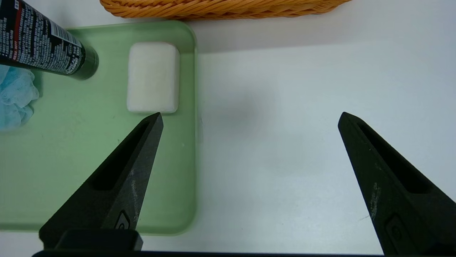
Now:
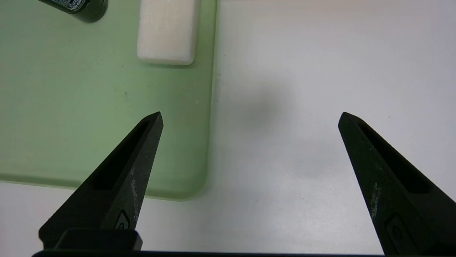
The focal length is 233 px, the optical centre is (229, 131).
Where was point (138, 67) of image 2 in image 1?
[128, 116]
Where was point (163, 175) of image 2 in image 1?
[157, 212]
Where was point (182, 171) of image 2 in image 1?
[174, 207]
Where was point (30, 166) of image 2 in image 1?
[33, 215]
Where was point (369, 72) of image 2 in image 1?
[329, 107]
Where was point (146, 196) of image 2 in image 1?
[143, 233]
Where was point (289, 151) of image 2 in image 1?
[268, 181]
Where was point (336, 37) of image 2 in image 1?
[298, 79]
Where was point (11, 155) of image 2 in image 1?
[14, 206]
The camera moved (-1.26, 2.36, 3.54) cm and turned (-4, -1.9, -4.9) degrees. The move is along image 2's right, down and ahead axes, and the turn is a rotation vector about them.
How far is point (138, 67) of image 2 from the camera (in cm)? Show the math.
Same point in image 1: (128, 116)
Lens distortion: small
Corrected for the turn = (128, 116) rotated by (4, 1.9, 4.9) degrees = (139, 92)
Parallax in y = 92 - 67 = 25 px
Pixels from centre = 92 - 131 = -39 px
Depth = (focal length × move down - pixels from centre × move ahead) / parallax = (233 × 2.36 - (-39) × 3.54) / 25 = (549.88 - (-138.06)) / 25 = 687.94 / 25 = 27.5 cm
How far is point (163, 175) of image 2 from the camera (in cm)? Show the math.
Same point in image 1: (157, 212)
Lens distortion: small
Corrected for the turn = (157, 212) rotated by (4, 1.9, 4.9) degrees = (161, 188)
Parallax in y = 188 - 175 = 13 px
Pixels from centre = 188 - 131 = 57 px
Depth = (focal length × move down - pixels from centre × move ahead) / parallax = (233 × 2.36 - 57 × 3.54) / 13 = (549.88 - 201.78) / 13 = 348.1 / 13 = 26.8 cm
